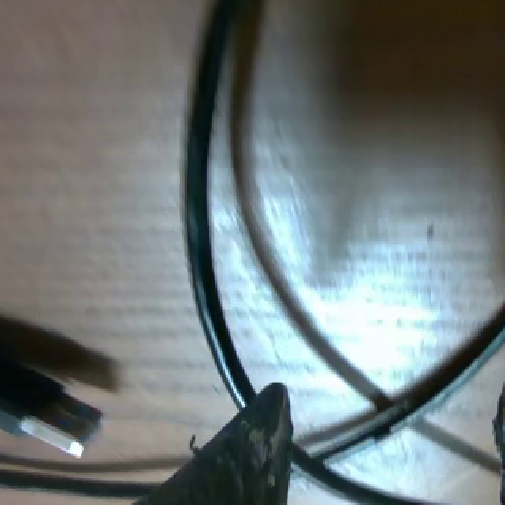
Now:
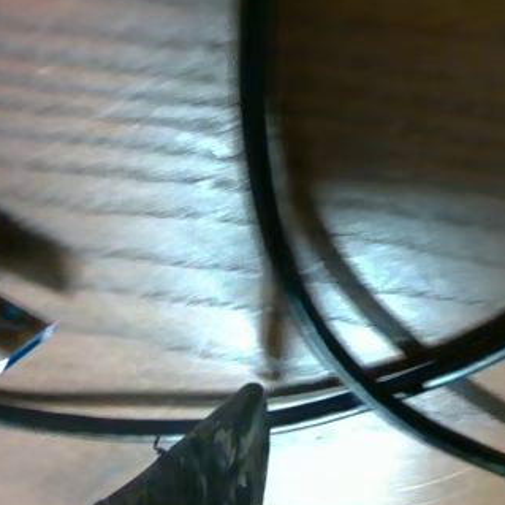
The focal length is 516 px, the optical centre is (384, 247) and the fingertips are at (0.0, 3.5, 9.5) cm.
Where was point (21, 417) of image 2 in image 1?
[86, 486]
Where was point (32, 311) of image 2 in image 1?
[93, 405]
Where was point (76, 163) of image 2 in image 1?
[117, 307]
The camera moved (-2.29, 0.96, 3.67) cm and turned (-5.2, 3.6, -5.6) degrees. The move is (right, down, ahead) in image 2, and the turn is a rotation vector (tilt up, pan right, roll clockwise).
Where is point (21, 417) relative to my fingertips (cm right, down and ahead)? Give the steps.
Match in image 1: (86, 486)
Lens distortion: small, but the shift is too small to rely on once the turn is undone
Estimated depth: about 11.1 cm
Right of the camera = (x - centre x) * depth / focal length = (21 - 384) * 11.1 / 516 = -7.8 cm
Down from the camera = (y - centre y) * depth / focal length = (417 - 247) * 11.1 / 516 = 3.7 cm
From the fingertips = (right, down, depth) - fingertips = (-7.8, 3.7, 11.1) - (0.0, 3.5, 9.5) = (-7.8, 0.2, 1.6) cm
Between the fingers? no
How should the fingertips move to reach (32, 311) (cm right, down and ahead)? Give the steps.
Match in image 1: (93, 405)
Lens distortion: small, but the shift is too small to rely on once the turn is undone
Estimated depth: about 9.5 cm
Right of the camera = (x - centre x) * depth / focal length = (32 - 384) * 9.5 / 516 = -6.5 cm
Down from the camera = (y - centre y) * depth / focal length = (311 - 247) * 9.5 / 516 = 1.2 cm
From the fingertips = (right, down, depth) - fingertips = (-6.5, 1.2, 9.5) - (0.0, 3.5, 9.5) = (-6.5, -2.3, 0.0) cm
Between the fingers? no
